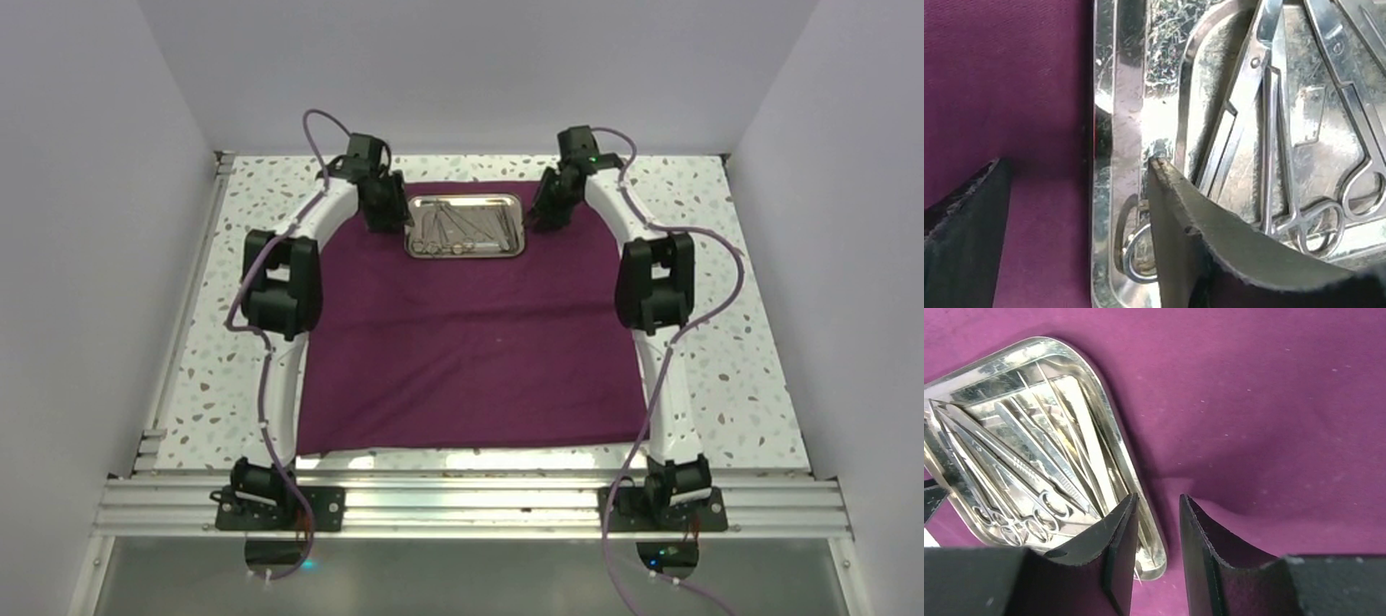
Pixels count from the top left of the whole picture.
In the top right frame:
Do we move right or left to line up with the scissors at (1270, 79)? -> Right for the scissors at (1270, 79).
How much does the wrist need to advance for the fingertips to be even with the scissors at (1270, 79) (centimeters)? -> Roughly 3 centimeters.
